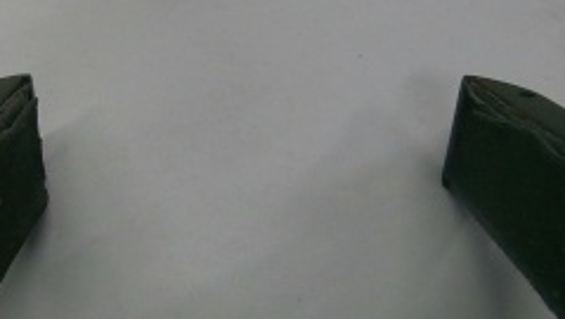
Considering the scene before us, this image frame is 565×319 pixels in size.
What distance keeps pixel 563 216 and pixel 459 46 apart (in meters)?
0.057

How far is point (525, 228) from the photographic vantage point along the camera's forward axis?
0.082m

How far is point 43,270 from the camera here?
3.60 inches

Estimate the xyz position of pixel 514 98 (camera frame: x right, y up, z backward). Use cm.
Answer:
(3.6, 1.0, -8.6)

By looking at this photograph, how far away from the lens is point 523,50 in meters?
0.122

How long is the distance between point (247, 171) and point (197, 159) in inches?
0.40

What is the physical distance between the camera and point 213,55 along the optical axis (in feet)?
0.367

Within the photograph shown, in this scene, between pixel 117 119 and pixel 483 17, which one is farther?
pixel 483 17

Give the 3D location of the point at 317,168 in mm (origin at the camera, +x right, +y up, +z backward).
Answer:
(7, -2, -106)

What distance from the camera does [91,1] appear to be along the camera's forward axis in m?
0.113

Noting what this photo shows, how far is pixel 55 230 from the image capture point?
94mm

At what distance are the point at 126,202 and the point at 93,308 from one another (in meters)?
0.020

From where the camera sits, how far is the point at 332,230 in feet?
0.334

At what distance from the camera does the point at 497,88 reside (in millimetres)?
89

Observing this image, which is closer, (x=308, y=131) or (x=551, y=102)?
(x=551, y=102)

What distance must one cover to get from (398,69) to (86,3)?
0.073m

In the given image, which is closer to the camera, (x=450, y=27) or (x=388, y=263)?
(x=388, y=263)
